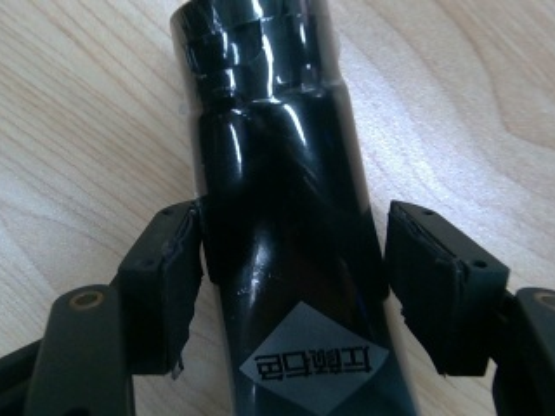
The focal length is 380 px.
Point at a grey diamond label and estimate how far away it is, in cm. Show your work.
Location: (316, 359)
Endpoints: (267, 336), (358, 389)
Apparent span = √((358 - 267)² + (389 - 336)²) = 105 px
Actual span ≈ 2.2 cm
Distance from the camera = focal length × actual span / apparent span = 380 × 2.2 / 105 = 8.0 cm
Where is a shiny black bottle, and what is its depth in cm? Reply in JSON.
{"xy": [283, 226], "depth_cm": 7.6}
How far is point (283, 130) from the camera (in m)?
0.07
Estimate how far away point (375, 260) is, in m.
0.08
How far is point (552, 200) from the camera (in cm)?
11.4
